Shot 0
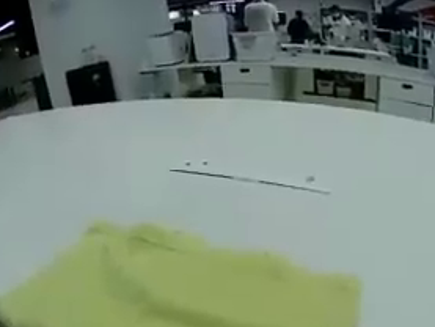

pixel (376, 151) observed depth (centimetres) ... 67
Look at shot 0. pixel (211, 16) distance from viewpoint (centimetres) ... 240
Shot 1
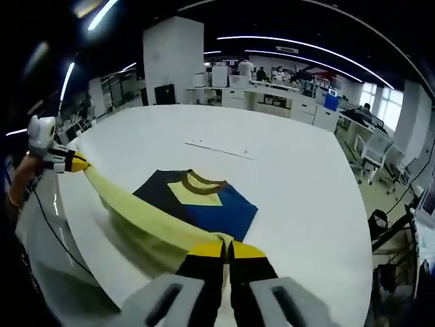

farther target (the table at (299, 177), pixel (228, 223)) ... table at (299, 177)
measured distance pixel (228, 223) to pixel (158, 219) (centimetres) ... 19
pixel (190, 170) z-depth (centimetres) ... 44
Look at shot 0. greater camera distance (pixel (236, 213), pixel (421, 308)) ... pixel (236, 213)
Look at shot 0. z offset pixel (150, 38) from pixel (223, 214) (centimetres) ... 219
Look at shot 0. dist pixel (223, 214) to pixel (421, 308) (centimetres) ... 29
